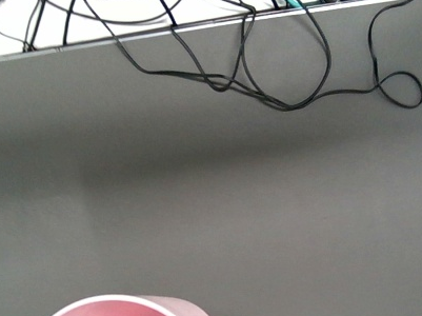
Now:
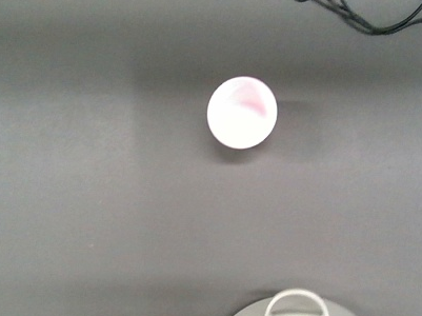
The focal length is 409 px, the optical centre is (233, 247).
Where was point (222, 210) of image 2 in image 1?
[186, 282]
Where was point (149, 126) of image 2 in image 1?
[104, 219]
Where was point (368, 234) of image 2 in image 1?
[320, 278]
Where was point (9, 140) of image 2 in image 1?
out of view
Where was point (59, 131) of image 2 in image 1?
[14, 238]
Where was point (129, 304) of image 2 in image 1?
out of view
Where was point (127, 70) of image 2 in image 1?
[74, 171]
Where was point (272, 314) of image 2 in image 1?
out of view
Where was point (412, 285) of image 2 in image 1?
[366, 315]
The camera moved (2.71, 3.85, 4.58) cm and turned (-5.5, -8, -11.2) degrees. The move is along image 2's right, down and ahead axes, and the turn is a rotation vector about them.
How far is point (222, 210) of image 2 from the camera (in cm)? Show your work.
In image 1: (186, 282)
Lens distortion: small
With the camera's turn undone = (186, 282) rotated by (5.5, 8, 11.2) degrees = (241, 239)
Shift in y = 239 - 210 = 29 px
Pixels from centre = 239 - 247 = -8 px
Depth = (focal length * move down - pixels from centre * move ahead) / shift = (409 * 3.85 - (-8) * 4.58) / 29 = (1574.65 - (-36.64)) / 29 = 1611.29 / 29 = 55.6 cm
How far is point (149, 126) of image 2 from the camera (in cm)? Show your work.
In image 1: (104, 219)
Lens distortion: small
With the camera's turn undone = (104, 219) rotated by (5.5, 8, 11.2) degrees = (174, 162)
Shift in y = 162 - 126 = 36 px
Pixels from centre = 162 - 247 = -85 px
Depth = (focal length * move down - pixels from centre * move ahead) / shift = (409 * 3.85 - (-85) * 4.58) / 36 = (1574.65 - (-389.3)) / 36 = 1963.95 / 36 = 54.6 cm
